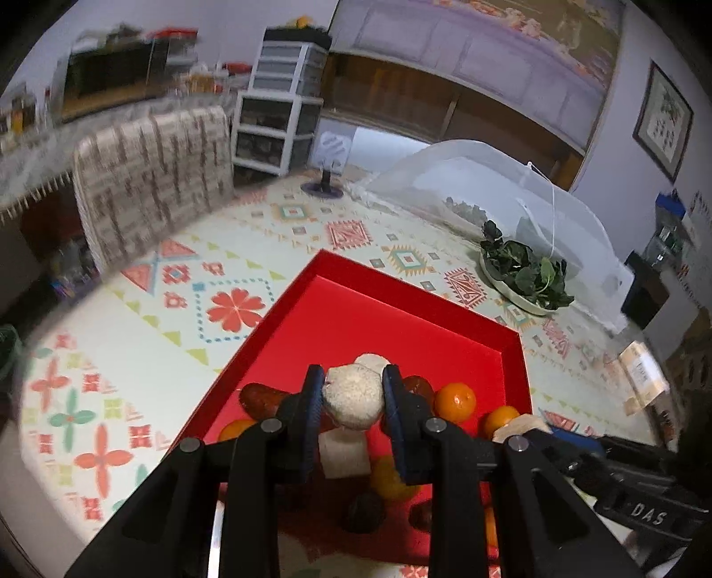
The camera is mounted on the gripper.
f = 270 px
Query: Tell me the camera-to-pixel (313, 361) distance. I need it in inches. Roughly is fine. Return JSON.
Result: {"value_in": 8}
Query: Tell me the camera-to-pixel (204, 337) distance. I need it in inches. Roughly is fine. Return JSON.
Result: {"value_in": 8}
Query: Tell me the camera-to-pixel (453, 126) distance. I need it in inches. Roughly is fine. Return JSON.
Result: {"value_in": 48}
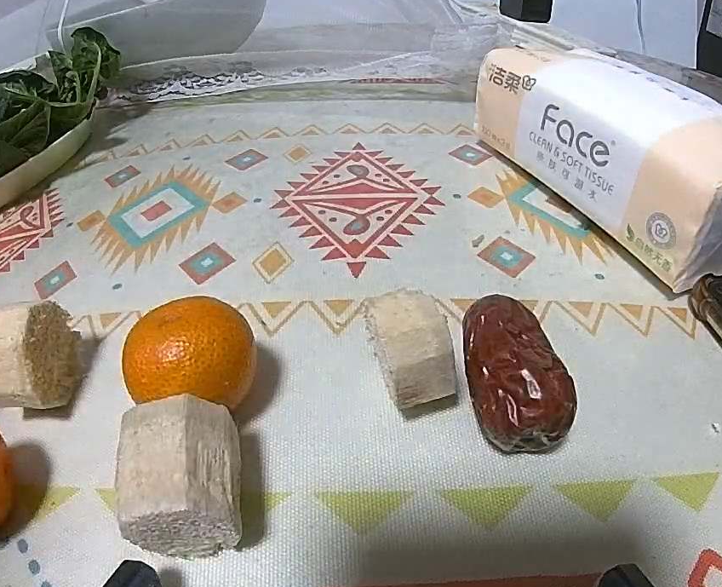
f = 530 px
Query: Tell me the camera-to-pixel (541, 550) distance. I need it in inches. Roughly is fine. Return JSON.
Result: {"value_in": 4}
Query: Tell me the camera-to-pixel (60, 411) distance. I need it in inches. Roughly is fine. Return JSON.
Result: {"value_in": 6}
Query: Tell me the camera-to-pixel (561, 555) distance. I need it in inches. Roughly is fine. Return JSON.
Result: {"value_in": 4}
